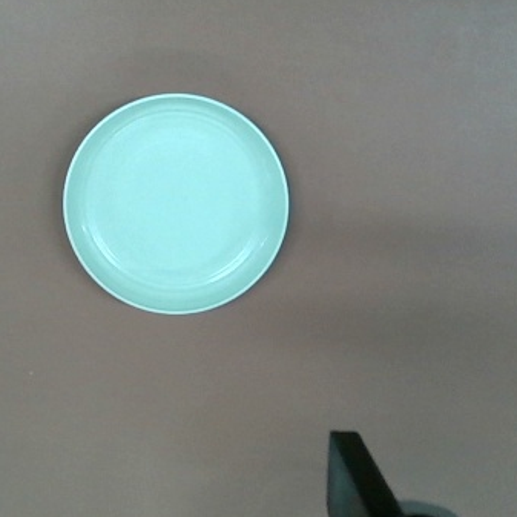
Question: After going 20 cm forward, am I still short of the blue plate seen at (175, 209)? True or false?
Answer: True

